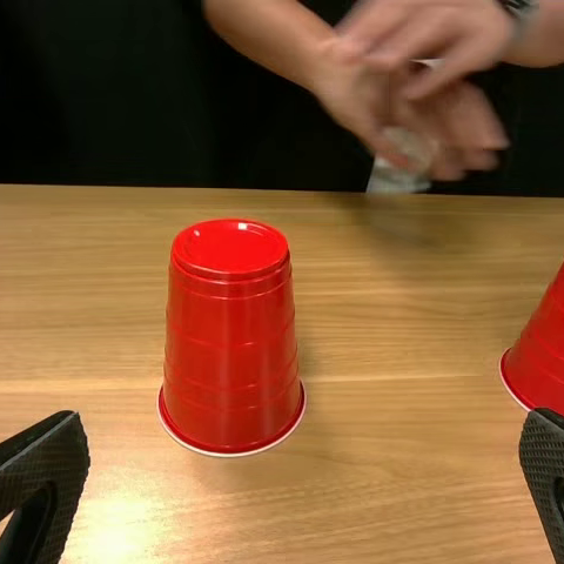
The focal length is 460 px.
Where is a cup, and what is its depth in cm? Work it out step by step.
Position in the image: (230, 394)
Edge pixels: (232, 220), (232, 456)
Size in pixels = 456 - 220 = 236 px
True size ≈ 13.6 cm
Distance from the camera = focal length × true size / size in pixels = 460 × 13.6 / 236 = 26.5 cm
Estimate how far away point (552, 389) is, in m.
0.30
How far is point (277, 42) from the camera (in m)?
0.45
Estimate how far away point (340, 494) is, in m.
0.25
